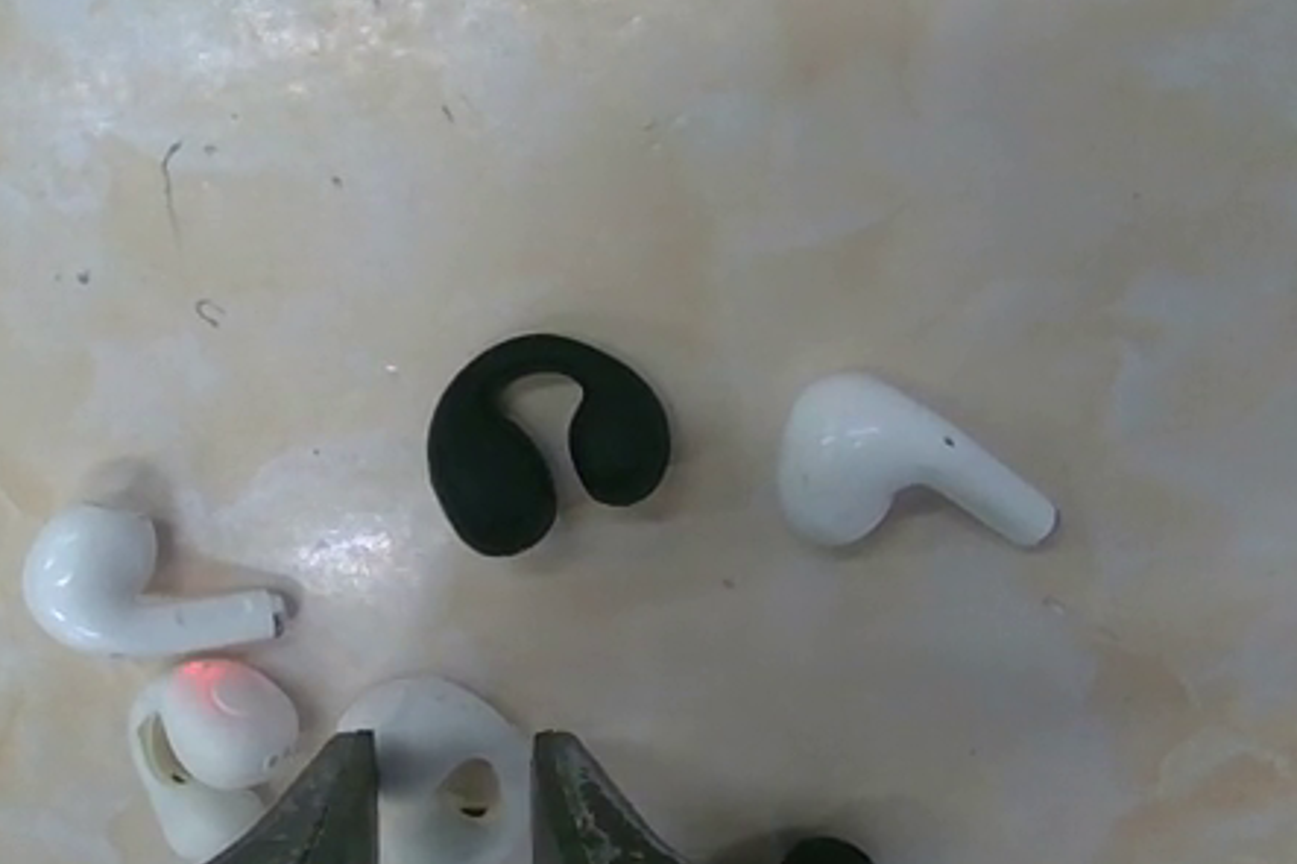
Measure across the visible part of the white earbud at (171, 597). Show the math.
True size ~ 3.1 cm
Edge pixels: (28, 561), (278, 624)
Apparent size = sqrt((278 - 28)**2 + (624 - 561)**2) = 258 px
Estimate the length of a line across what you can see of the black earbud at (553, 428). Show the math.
True size ~ 2.7 cm
Edge pixels: (430, 481), (651, 387)
Apparent size = sqrt((651 - 430)**2 + (481 - 387)**2) = 240 px
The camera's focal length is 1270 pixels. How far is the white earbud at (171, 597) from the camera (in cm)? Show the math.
Distance from the camera = focal length * true size / apparent size = 1270 * 3.1 / 258 = 15.3 cm
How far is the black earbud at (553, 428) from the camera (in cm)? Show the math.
Distance from the camera = focal length * true size / apparent size = 1270 * 2.7 / 240 = 14.3 cm
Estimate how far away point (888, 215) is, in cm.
13.5
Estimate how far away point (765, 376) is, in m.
0.14
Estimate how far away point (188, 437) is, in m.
0.16
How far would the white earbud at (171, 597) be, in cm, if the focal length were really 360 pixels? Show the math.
Distance from the camera = focal length * true size / apparent size = 360 * 3.1 / 258 = 4.3 cm
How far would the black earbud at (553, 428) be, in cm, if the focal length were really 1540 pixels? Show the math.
Distance from the camera = focal length * true size / apparent size = 1540 * 2.7 / 240 = 17.3 cm
